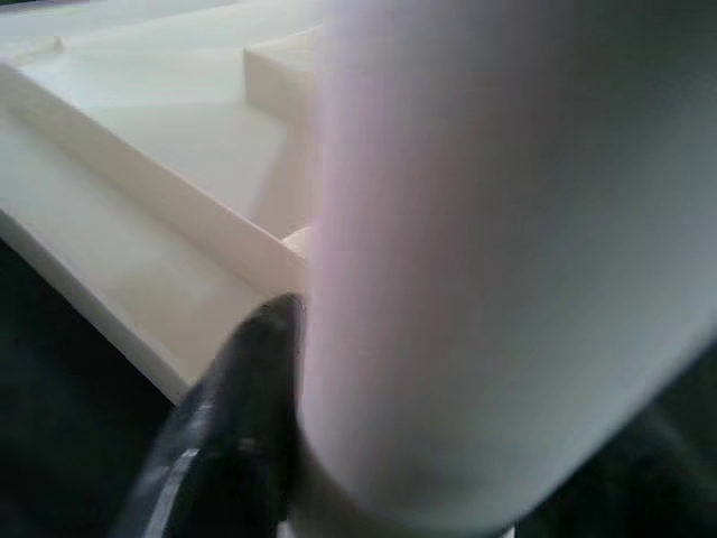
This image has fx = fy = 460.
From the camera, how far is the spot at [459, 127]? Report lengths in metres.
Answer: 0.052 m
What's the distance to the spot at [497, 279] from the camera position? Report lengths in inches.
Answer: 2.2 in
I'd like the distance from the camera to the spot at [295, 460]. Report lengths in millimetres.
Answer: 64 mm
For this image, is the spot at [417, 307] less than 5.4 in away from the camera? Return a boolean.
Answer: true
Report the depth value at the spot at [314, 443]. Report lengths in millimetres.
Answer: 63 mm
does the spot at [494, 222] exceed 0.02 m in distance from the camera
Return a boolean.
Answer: true
